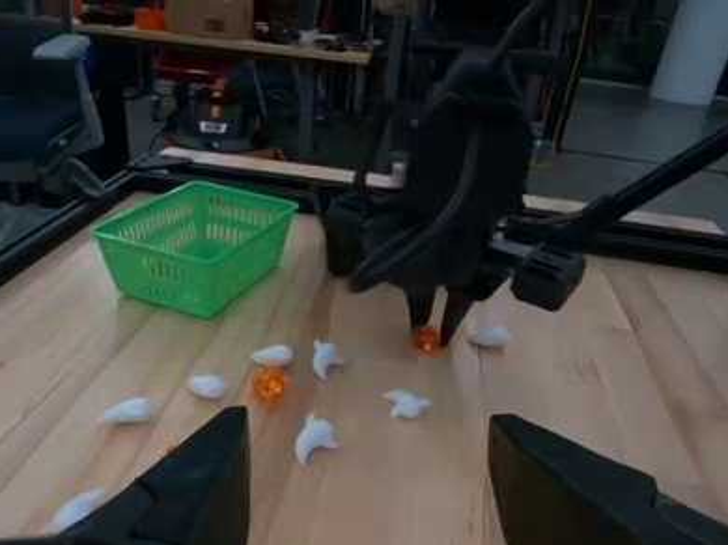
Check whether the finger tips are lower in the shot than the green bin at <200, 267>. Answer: Yes.
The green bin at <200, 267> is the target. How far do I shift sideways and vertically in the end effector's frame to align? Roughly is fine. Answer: 12cm to the left / 4cm down.
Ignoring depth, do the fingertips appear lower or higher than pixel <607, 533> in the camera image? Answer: Higher.
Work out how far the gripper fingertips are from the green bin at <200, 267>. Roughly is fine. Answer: 36cm.
